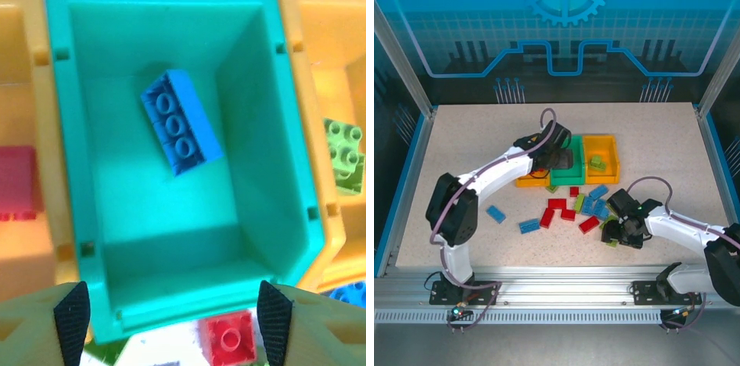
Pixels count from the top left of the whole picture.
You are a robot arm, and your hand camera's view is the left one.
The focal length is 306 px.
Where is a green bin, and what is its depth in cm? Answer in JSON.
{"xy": [155, 259], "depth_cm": 21.2}
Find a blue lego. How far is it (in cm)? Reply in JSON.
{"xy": [181, 120], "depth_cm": 19.6}
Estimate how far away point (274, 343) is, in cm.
8.1
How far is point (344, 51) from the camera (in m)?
0.23
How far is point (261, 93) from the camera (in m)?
0.18
